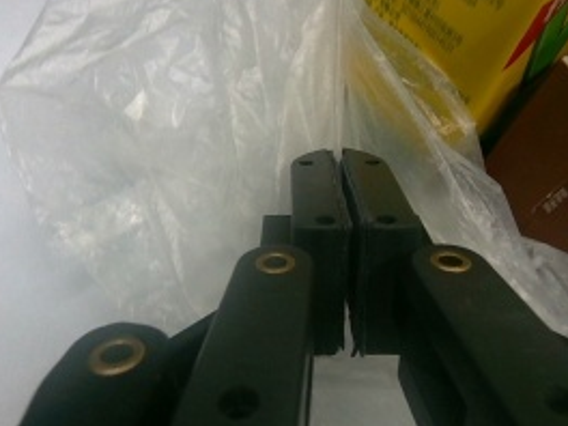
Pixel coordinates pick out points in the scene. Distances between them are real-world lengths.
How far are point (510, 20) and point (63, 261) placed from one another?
11.5cm

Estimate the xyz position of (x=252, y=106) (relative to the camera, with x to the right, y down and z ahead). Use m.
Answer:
(-0.007, -0.026, 0.114)

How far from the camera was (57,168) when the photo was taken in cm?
11.3

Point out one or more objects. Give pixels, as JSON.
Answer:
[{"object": "film", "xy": [171, 140]}]

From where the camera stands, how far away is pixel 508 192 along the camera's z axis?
0.334 feet

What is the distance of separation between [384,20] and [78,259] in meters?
0.094

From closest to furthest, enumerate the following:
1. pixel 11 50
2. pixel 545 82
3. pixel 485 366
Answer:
pixel 485 366 < pixel 545 82 < pixel 11 50

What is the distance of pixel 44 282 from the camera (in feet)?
0.393

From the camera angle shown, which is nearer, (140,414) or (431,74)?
(140,414)

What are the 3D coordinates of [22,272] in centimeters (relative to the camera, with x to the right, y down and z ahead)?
(-6.6, 1.5, 12.1)

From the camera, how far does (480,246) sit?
0.097 metres

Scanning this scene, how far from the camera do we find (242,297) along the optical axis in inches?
2.59

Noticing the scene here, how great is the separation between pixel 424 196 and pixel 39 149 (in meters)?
0.087

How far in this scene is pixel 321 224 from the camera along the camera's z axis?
0.079 metres

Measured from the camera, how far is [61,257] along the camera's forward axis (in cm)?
12.3

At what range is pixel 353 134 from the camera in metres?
0.107

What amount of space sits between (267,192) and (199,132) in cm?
2.3

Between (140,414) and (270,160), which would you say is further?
(270,160)
